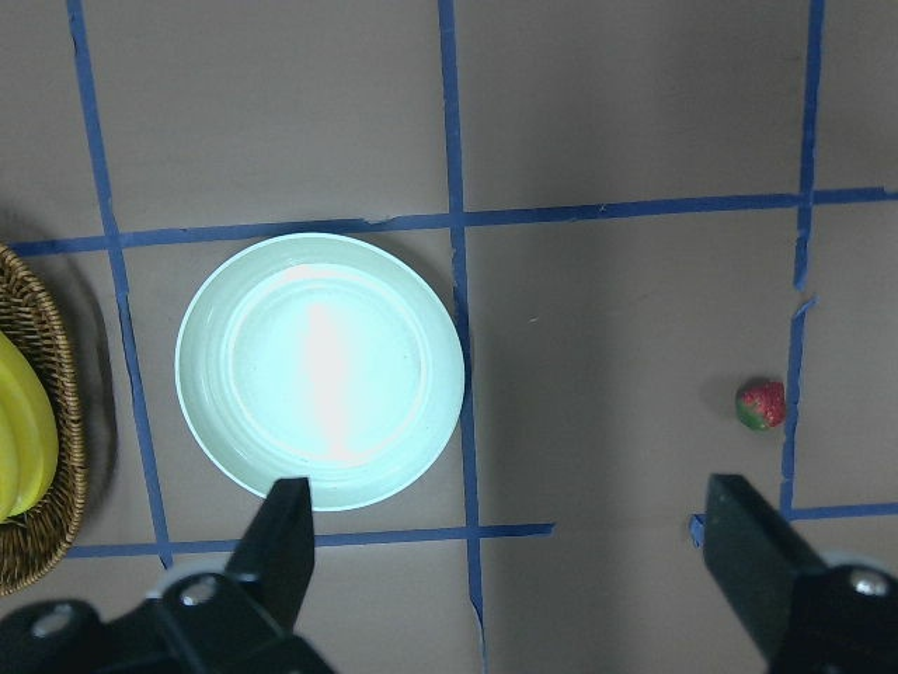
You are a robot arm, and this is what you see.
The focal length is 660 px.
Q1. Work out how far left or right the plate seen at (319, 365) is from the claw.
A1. 11.9 cm to the left.

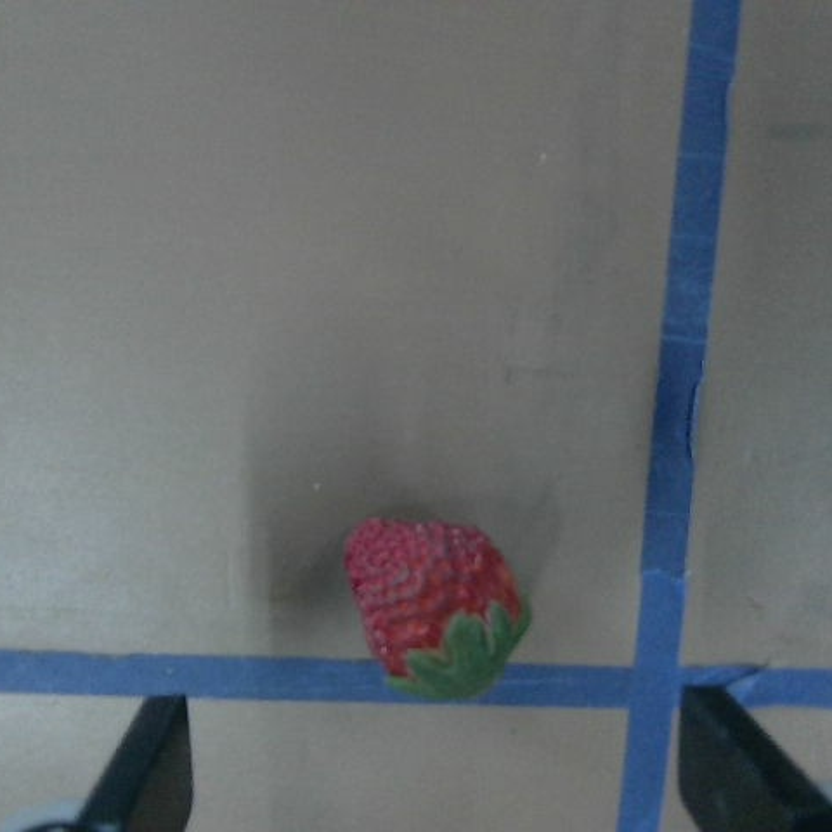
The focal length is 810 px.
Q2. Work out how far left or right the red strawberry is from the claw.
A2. 0.1 cm to the right.

